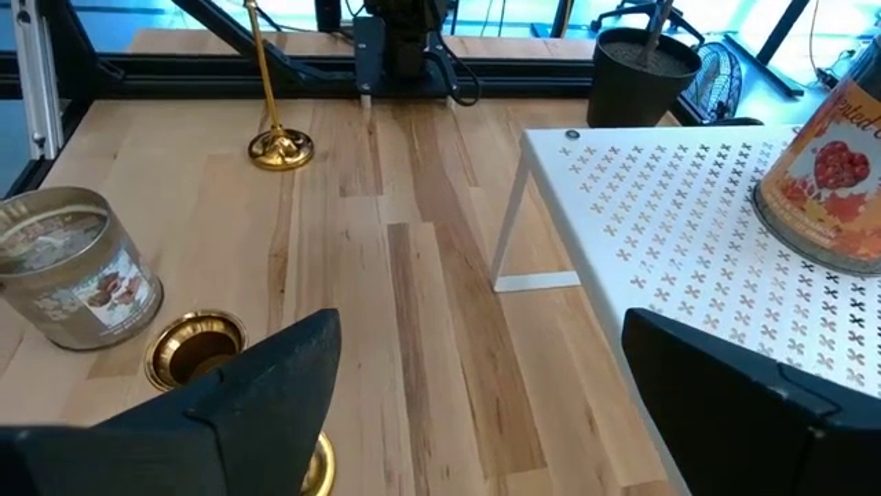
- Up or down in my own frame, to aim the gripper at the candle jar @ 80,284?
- down
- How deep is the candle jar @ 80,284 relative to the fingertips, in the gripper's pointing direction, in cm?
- roughly 15.1 cm
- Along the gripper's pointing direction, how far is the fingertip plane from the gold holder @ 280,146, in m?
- roughly 0.374 m
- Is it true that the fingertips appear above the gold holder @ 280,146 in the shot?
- no
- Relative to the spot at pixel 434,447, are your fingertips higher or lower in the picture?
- higher
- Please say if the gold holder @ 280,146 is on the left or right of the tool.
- left
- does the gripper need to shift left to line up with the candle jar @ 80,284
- yes
